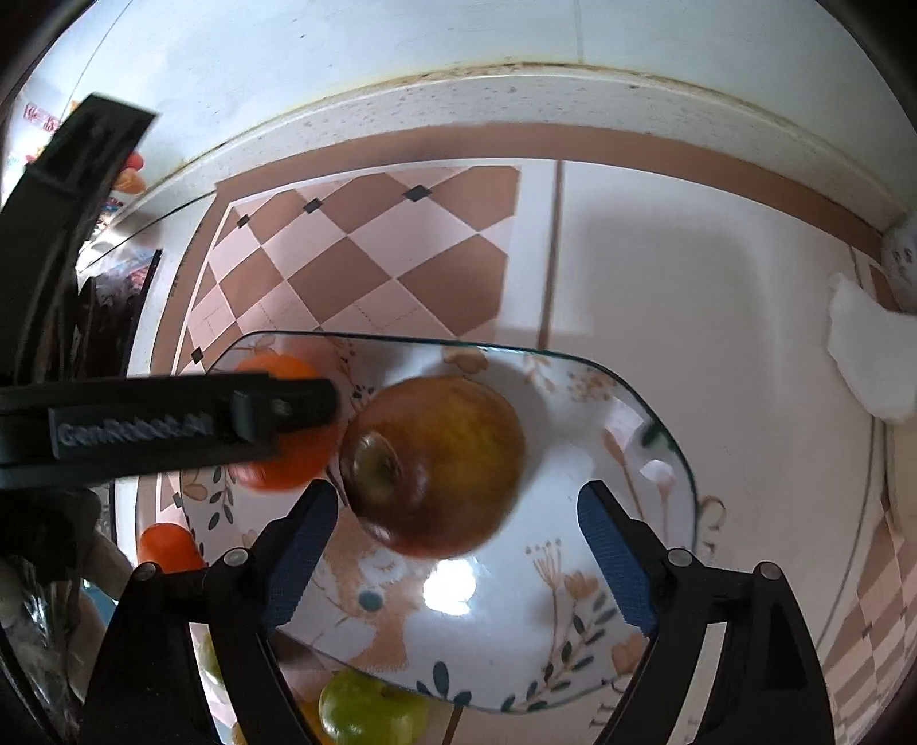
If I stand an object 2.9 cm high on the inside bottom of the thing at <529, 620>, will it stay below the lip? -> nope
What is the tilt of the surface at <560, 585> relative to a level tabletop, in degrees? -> 3
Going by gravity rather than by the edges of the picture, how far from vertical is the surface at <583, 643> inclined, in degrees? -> 54
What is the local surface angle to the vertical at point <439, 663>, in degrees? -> 50
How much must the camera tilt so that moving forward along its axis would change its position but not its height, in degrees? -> 71
